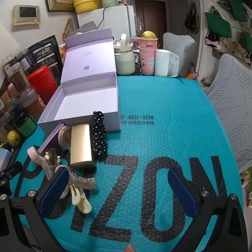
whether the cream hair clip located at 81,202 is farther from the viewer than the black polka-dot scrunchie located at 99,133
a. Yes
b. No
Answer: b
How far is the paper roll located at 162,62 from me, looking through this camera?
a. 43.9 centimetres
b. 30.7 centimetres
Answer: a
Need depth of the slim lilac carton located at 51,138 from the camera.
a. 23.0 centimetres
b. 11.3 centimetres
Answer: a
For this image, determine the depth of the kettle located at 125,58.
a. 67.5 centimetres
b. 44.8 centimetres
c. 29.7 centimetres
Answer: b
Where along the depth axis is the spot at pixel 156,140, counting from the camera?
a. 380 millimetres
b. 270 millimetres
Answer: b
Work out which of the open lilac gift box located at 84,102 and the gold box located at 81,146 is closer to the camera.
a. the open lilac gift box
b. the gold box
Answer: b
